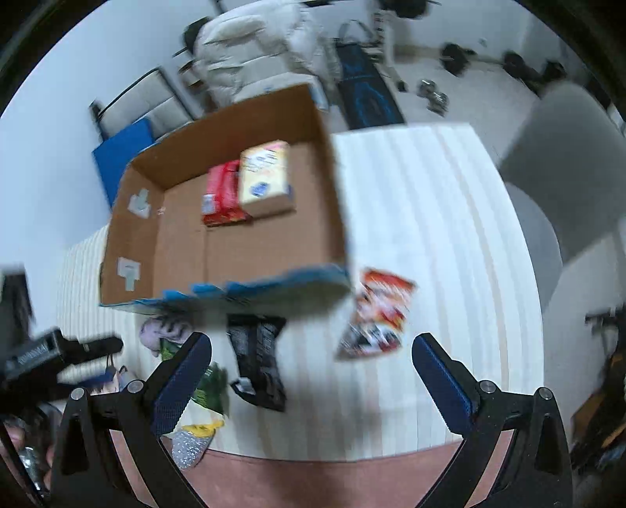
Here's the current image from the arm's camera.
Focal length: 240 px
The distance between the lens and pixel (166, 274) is 13.3 in.
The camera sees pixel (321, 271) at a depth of 7.1 in.
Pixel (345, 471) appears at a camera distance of 8.8 in.
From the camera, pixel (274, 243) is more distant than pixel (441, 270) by 1.9 in.
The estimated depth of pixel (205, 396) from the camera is 9.7 in.
